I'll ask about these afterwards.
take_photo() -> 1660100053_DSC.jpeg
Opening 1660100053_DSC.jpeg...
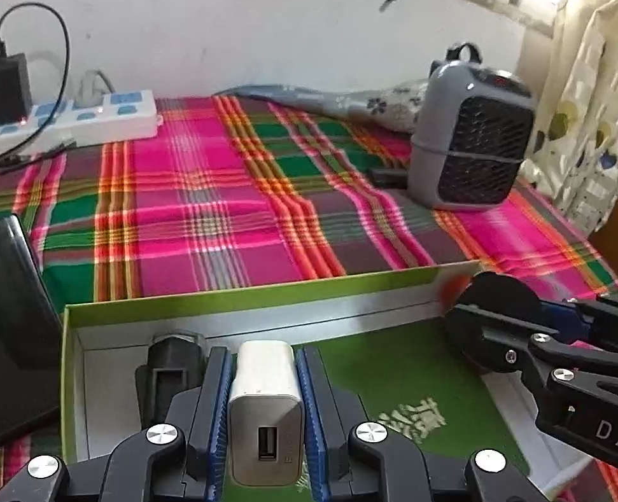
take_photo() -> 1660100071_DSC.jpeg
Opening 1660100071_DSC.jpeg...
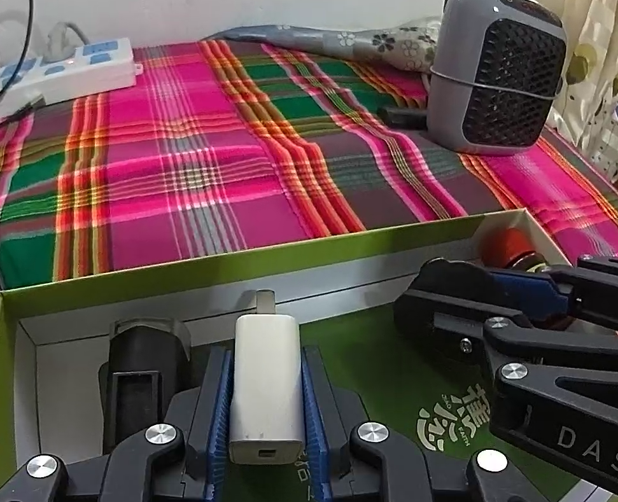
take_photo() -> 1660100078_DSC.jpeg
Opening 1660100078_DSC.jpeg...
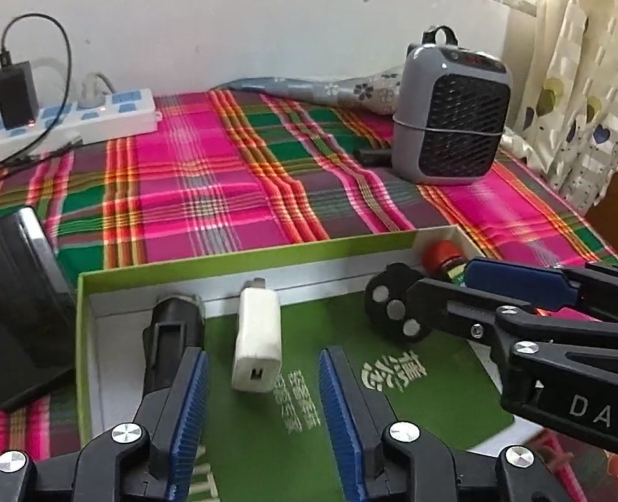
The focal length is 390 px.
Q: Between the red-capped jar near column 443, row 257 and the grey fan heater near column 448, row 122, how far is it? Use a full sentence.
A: The distance of the grey fan heater near column 448, row 122 from the red-capped jar near column 443, row 257 is about 13.9 centimetres.
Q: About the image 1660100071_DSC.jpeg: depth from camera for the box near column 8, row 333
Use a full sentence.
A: The distance between the lens and the box near column 8, row 333 is 9.6 centimetres.
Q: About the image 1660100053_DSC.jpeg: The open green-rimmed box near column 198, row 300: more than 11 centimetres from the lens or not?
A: Yes
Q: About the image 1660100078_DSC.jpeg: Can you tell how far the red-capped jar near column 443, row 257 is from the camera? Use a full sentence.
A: The red-capped jar near column 443, row 257 lies at roughly 24.7 centimetres from the camera.
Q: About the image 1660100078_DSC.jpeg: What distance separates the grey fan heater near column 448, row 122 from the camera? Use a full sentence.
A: The range from the camera to the grey fan heater near column 448, row 122 is 31.5 centimetres.
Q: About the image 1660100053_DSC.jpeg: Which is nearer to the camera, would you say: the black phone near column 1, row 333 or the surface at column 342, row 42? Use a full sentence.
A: Of the black phone near column 1, row 333 and the surface at column 342, row 42, the camera is closer to the black phone near column 1, row 333.
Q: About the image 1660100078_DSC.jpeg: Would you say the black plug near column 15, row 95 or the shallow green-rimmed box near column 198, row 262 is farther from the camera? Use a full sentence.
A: Ranking the black plug near column 15, row 95 and the shallow green-rimmed box near column 198, row 262 by depth, the farther comes out as the black plug.
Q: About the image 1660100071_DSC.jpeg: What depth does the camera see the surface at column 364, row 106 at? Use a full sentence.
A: The scene depth at the surface at column 364, row 106 is 31.5 centimetres.
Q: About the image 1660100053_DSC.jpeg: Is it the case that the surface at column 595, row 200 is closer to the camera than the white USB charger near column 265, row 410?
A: No
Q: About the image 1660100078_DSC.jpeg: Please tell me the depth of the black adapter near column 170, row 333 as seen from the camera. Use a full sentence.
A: The depth of the black adapter near column 170, row 333 is 17.2 centimetres.
